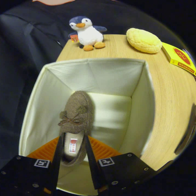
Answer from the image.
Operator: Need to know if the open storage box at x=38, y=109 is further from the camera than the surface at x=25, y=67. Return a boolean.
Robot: false
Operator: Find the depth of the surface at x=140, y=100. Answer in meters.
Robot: ~0.160 meters
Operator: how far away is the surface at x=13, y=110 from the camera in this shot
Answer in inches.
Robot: ~15.7 inches
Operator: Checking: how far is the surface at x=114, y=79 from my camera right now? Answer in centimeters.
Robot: ~18.6 centimeters
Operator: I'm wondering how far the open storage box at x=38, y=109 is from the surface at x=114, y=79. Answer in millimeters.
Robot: ~171 millimeters
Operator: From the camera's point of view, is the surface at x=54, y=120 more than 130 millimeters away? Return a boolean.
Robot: true
